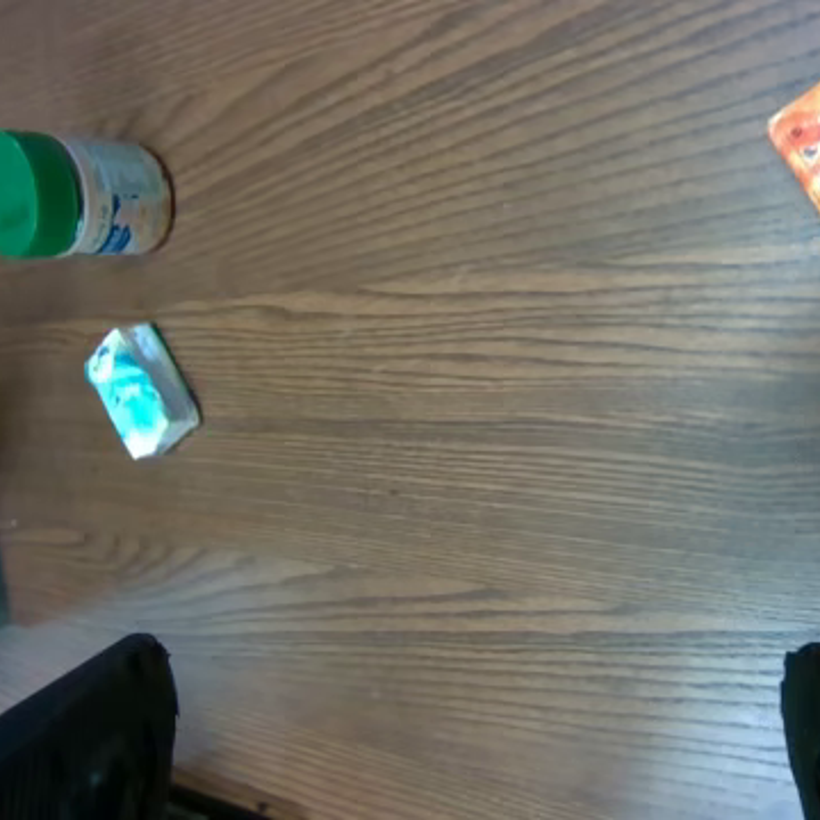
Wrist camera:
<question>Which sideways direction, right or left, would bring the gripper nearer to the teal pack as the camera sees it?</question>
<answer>left</answer>
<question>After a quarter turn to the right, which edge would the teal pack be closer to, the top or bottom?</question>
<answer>top</answer>
